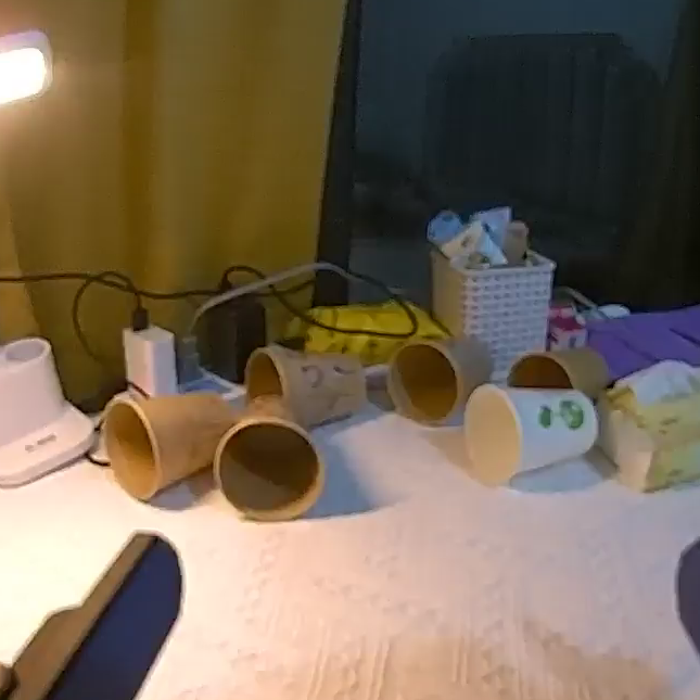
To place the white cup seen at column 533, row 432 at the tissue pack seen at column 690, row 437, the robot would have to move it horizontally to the right in the image.
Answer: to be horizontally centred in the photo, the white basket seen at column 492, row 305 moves left.
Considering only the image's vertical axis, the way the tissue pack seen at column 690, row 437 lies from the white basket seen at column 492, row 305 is down.
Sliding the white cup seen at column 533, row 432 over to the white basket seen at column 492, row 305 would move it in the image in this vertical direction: up.
